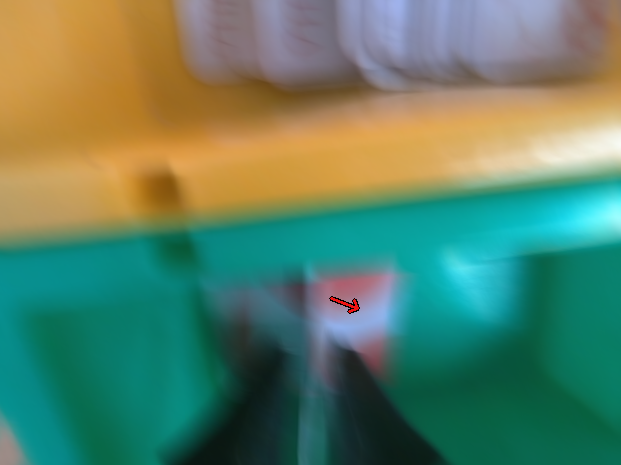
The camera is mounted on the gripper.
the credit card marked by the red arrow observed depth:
0.143 metres
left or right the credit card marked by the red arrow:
right
